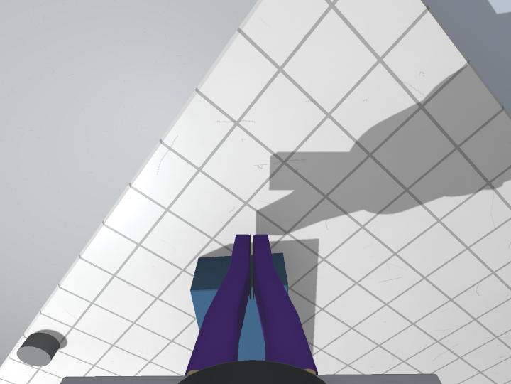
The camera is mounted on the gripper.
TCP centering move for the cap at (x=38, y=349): left: 16.5 cm; down: 9.9 cm
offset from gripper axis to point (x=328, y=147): right: 4.4 cm; up: 5.7 cm
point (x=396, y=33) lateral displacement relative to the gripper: right: 7.0 cm
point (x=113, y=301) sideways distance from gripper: left: 10.4 cm
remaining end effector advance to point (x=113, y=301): 1.6 cm
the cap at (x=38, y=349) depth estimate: 21.3 cm
